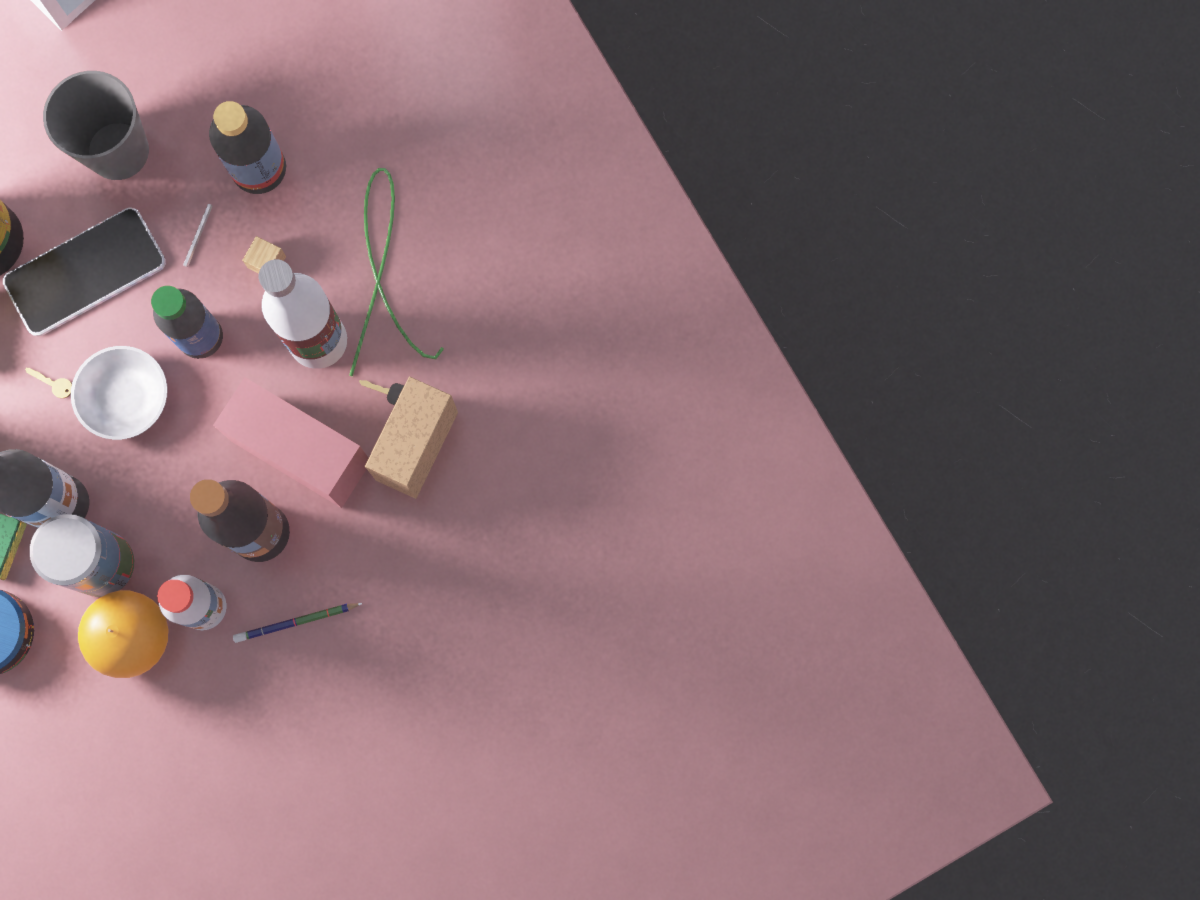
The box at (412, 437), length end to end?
Roughly 0.10m.
